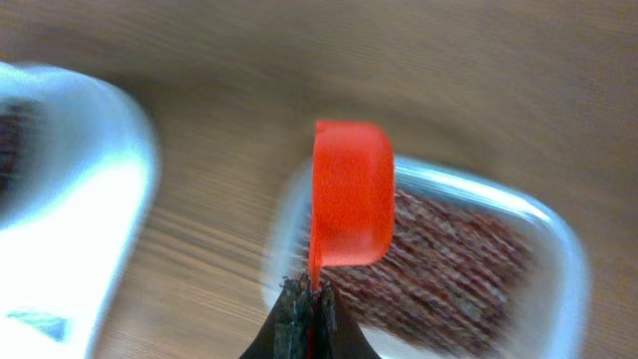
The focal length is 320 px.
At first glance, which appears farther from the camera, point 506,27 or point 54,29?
point 54,29

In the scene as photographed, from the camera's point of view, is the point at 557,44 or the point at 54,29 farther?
the point at 54,29

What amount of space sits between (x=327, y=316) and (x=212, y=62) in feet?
0.89

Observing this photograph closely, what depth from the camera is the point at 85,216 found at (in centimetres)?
23.3

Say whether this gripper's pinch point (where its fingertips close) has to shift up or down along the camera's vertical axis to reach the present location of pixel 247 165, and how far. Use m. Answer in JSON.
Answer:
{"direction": "up", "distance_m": 0.046}

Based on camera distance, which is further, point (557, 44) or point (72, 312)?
point (557, 44)

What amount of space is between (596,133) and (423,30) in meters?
0.16

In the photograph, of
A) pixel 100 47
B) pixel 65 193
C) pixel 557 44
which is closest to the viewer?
pixel 65 193

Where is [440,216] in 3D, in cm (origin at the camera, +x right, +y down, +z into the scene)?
(7.8, 2.4, 20.3)

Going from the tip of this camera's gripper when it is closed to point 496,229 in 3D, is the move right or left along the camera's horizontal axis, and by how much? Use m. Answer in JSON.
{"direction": "right", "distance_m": 0.110}

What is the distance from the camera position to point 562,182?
0.801 feet

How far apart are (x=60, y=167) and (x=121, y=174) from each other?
36mm

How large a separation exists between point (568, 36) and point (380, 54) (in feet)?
0.50

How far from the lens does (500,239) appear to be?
0.20 m

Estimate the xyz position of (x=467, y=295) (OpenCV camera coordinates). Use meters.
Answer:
(0.092, 0.071, 0.196)

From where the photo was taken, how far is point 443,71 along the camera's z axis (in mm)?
267

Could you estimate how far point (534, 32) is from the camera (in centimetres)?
26.5

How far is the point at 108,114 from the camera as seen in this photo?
241mm

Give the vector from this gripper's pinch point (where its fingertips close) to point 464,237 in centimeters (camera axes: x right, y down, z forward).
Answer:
(9.1, 0.1, 10.4)

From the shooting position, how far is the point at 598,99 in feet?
0.83

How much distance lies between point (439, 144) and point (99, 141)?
259mm

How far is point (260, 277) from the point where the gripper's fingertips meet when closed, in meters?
0.17

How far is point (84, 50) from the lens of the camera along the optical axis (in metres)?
0.30

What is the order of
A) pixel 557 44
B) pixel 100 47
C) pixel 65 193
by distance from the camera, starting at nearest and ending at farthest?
1. pixel 65 193
2. pixel 557 44
3. pixel 100 47

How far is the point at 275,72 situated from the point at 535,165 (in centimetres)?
22.2

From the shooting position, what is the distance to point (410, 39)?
0.27m

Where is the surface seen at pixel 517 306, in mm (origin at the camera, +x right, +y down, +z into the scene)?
(121, 77, 193)
